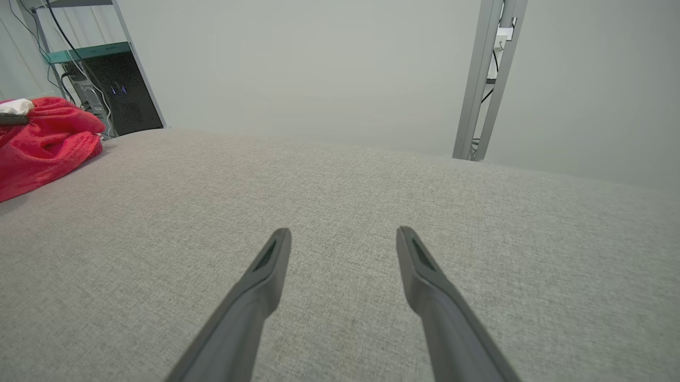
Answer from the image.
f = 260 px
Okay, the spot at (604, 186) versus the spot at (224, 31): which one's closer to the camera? spot at (604, 186)
